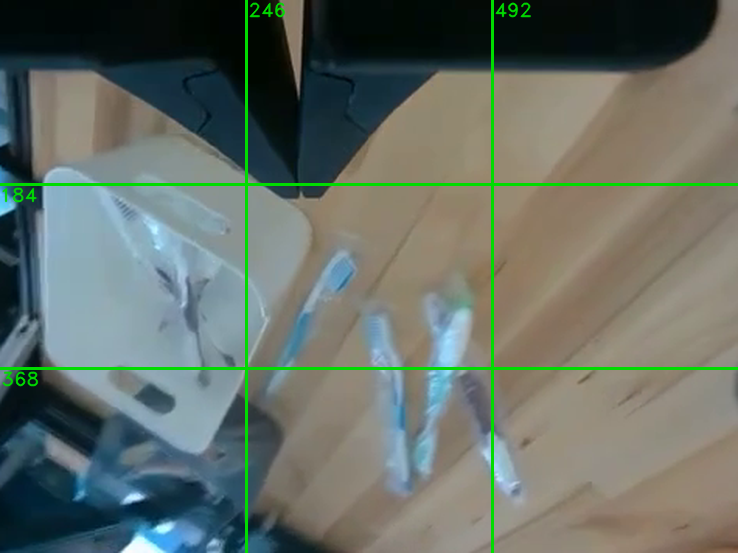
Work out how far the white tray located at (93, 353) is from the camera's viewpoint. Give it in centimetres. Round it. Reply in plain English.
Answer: 37 centimeters or so.
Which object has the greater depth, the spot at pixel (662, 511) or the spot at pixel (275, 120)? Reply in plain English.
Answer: I think the spot at pixel (662, 511).
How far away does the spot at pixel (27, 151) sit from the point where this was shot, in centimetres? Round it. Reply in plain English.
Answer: 37 centimeters.
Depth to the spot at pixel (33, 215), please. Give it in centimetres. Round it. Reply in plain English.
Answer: The camera is 41 centimeters from the spot at pixel (33, 215).
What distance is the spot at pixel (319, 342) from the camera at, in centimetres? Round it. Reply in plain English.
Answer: Around 38 centimeters.
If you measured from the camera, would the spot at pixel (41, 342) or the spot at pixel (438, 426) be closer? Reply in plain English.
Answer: Pretty sure it's the spot at pixel (438, 426).
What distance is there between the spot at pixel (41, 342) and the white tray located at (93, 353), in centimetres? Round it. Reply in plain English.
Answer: My estimate is 20 centimeters.
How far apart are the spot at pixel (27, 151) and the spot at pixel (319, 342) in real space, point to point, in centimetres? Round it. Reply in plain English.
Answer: 27 centimeters or so.
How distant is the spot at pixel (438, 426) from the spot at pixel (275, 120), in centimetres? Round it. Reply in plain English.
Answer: Best guess: 34 centimeters.
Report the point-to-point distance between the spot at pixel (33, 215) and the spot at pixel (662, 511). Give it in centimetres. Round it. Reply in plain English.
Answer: Roughly 53 centimeters.
